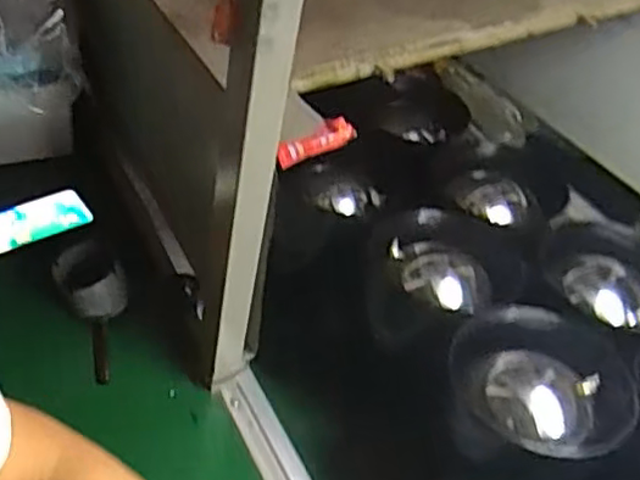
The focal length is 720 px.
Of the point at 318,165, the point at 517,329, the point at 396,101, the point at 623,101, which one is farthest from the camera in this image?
the point at 623,101

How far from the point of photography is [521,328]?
2.093ft

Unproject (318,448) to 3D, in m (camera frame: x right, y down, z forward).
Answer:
(-0.005, 0.202, 0.708)

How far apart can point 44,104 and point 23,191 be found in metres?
0.130

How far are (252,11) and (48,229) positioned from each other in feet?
1.619

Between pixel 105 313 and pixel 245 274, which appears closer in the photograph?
pixel 245 274

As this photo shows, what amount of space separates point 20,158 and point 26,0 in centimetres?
21.5

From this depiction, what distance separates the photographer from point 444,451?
0.677 metres

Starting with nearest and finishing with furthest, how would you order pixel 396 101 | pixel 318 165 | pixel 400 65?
1. pixel 400 65
2. pixel 318 165
3. pixel 396 101

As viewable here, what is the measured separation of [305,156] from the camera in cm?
57.2

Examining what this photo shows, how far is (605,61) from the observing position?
96.0 centimetres

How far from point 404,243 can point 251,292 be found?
0.495 ft

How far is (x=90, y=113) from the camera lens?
3.374ft

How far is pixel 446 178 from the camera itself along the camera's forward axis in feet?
2.639

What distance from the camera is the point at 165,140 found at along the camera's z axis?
3.409 feet

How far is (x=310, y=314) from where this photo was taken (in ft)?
2.397

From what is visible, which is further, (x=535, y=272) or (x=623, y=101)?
(x=623, y=101)

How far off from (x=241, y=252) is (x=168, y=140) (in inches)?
17.79

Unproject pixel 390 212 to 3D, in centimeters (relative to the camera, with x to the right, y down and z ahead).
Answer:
(6.1, -2.6, 72.1)

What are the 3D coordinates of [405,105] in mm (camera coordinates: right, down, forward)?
(89, -153, 870)

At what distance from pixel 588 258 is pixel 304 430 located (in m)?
0.307

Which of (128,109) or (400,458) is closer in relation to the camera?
(400,458)

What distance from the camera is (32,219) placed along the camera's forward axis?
870mm
